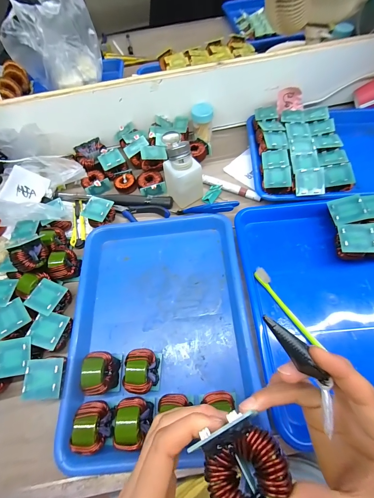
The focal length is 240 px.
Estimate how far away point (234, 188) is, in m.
0.450
